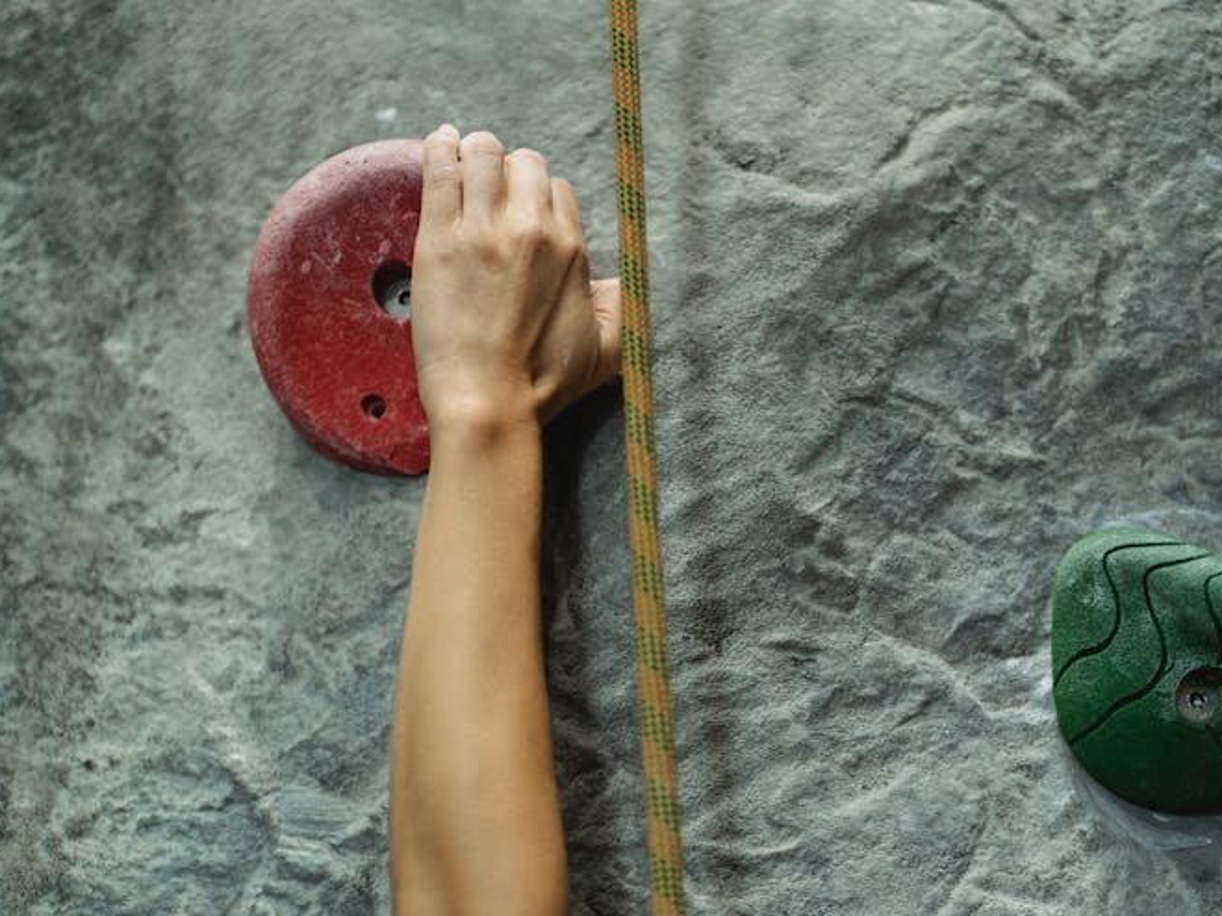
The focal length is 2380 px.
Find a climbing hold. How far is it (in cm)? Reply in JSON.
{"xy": [345, 306], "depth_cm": 125.9}
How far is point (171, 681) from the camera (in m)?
1.259
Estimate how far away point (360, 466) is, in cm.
126.6
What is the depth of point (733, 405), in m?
1.272
